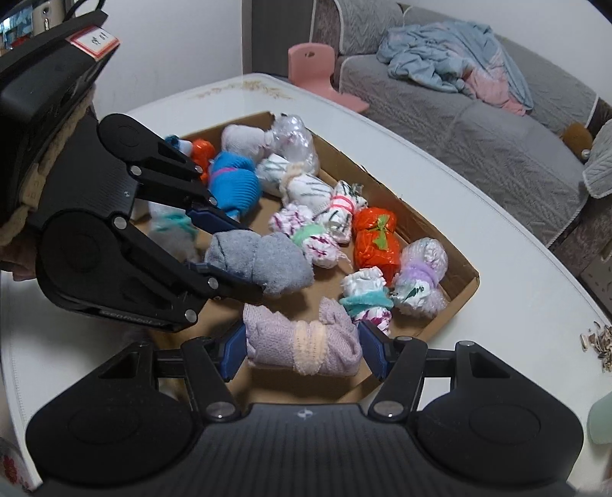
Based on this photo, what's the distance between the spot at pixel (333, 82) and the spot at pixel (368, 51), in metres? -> 0.269 m
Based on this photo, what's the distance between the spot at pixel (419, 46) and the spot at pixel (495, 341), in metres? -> 1.226 m
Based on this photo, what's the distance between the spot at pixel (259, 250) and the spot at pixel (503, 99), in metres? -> 1.302 m
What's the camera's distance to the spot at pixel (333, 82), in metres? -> 1.109 m
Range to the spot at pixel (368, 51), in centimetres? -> 107.4 cm
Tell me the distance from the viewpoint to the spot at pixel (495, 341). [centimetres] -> 20.6 cm
